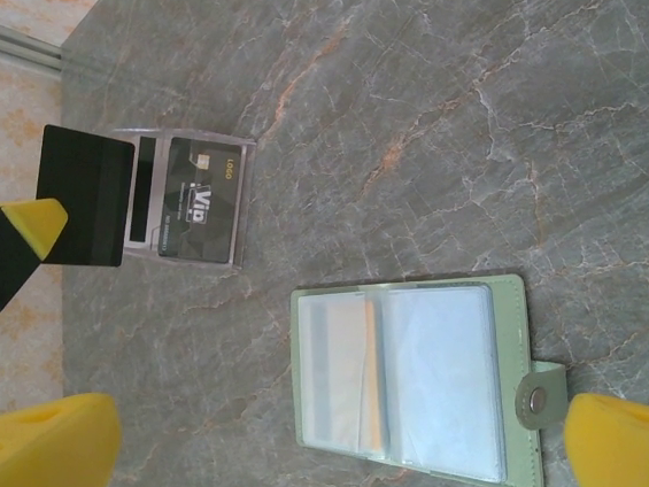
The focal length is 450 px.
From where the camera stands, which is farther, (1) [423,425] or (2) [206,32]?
(2) [206,32]

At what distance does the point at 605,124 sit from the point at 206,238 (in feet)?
0.902

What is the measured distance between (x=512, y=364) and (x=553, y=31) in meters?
0.162

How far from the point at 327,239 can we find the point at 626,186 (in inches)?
6.80

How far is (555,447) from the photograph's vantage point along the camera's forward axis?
20.1 cm

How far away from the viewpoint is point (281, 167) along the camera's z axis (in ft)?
1.103

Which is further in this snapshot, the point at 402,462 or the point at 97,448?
the point at 402,462

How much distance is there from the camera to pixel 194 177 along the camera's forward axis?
353 mm

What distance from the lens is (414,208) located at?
25.8 cm

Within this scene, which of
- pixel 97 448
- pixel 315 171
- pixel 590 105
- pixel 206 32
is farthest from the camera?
pixel 206 32

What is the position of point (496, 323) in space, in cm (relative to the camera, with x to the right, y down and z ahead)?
(8.5, 4.0, 21.9)

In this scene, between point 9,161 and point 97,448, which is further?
point 9,161

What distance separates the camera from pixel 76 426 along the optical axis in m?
0.081

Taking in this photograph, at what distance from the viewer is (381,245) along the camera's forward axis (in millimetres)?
272

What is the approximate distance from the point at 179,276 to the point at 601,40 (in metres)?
0.364

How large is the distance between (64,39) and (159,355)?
0.539 metres

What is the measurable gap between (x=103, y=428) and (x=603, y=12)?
24.7cm

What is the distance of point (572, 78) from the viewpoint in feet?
0.674

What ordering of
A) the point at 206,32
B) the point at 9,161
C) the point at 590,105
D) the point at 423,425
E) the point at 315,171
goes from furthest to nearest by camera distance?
the point at 9,161 → the point at 206,32 → the point at 315,171 → the point at 423,425 → the point at 590,105

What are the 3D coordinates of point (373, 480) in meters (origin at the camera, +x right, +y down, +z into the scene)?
(0.030, 0.142, 0.266)

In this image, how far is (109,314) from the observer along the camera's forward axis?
20.27 inches

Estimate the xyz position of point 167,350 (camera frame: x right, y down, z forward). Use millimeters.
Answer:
(-149, 102, 429)

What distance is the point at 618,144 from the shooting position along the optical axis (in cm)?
19.1
